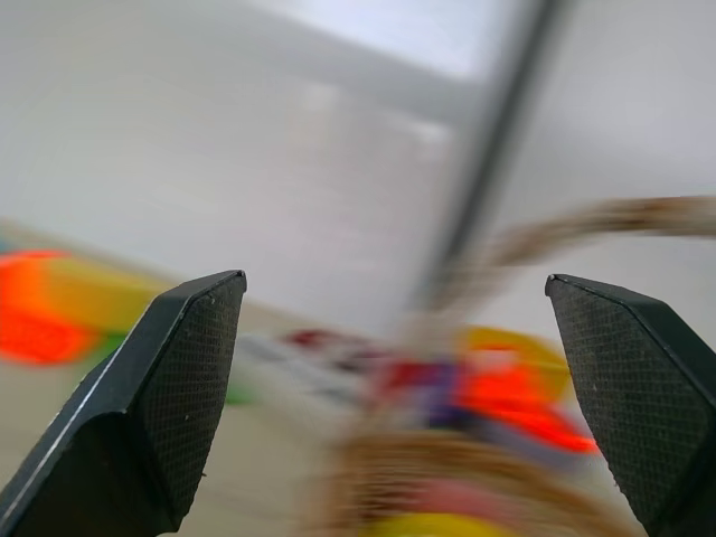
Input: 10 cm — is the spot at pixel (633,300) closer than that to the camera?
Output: yep
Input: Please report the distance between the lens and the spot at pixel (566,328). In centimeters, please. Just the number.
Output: 9.7
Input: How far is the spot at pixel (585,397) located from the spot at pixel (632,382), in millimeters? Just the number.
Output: 18
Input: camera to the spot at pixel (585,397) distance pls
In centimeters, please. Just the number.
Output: 8.9
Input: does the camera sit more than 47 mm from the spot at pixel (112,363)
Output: yep
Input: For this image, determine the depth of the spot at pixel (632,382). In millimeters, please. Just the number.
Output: 72
